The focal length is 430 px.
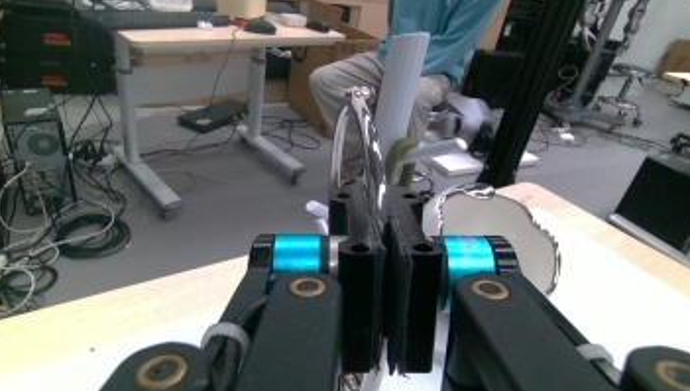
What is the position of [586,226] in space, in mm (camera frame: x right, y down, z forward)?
(367, 48, 658)

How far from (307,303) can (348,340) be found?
0.073 ft

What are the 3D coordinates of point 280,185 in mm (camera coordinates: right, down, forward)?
(-285, -43, 1860)

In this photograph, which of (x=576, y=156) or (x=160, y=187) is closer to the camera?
(x=160, y=187)

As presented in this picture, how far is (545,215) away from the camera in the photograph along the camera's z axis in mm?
635

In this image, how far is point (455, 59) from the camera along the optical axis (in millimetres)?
1496

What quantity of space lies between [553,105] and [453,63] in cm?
226.7

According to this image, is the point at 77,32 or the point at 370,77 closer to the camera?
the point at 370,77

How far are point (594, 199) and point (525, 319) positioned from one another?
8.458 feet

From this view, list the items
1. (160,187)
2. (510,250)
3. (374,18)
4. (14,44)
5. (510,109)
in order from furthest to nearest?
(374,18) > (14,44) > (160,187) > (510,109) > (510,250)

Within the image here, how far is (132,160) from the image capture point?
1.68 m

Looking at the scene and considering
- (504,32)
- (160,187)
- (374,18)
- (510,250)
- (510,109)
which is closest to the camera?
(510,250)

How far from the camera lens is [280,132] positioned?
7.690 ft

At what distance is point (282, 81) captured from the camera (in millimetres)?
2639

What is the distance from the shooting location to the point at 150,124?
7.085ft

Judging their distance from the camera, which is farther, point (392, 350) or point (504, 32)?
point (504, 32)

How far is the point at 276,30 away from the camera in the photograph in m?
1.46

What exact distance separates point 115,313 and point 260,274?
1.181 feet

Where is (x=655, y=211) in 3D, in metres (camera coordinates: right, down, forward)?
(1.357, 0.069, 1.900)

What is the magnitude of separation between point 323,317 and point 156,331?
339 millimetres

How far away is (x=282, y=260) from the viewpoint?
84 millimetres

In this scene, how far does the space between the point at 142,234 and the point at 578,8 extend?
5.013ft

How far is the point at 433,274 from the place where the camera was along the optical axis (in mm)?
80
